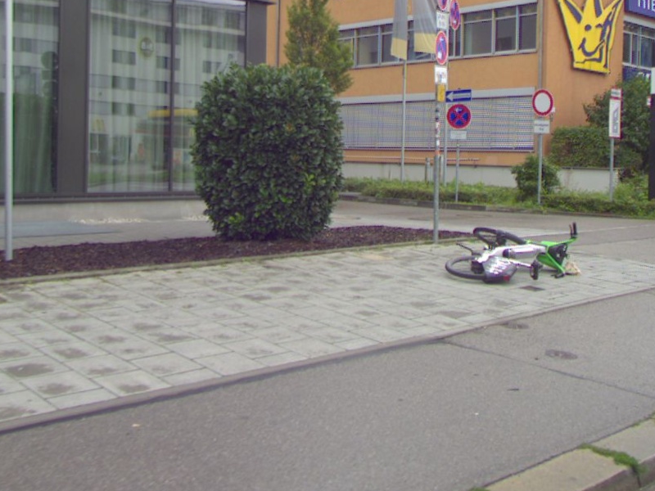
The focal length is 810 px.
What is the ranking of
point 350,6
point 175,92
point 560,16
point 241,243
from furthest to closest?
point 350,6 → point 560,16 → point 175,92 → point 241,243

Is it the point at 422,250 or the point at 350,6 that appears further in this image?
the point at 350,6

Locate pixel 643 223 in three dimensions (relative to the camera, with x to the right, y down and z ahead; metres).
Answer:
(5.48, -0.39, 14.78)

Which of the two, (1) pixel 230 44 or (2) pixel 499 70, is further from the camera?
(2) pixel 499 70

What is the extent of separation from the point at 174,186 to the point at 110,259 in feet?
22.1

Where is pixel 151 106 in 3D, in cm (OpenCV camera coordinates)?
(-318, -239, 1428)

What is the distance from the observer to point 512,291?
307 inches

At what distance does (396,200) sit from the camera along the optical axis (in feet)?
67.4

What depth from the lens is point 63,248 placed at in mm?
9303

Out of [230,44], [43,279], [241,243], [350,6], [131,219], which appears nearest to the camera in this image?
[43,279]

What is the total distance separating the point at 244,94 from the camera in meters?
9.87

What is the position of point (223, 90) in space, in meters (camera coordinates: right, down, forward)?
(-1.32, -1.90, 10.14)

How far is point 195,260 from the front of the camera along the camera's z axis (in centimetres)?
820

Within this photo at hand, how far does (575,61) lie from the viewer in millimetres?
29164

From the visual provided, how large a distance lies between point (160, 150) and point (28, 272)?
7678 millimetres

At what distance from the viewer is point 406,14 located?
2085 cm

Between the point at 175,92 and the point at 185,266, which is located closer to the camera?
the point at 185,266

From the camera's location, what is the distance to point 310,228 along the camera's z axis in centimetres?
1047

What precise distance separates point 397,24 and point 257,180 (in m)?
11.8

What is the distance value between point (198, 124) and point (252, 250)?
2.17 m

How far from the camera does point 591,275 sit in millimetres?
8904

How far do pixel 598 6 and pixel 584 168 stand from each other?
8.74 m

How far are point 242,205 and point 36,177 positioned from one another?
7737mm
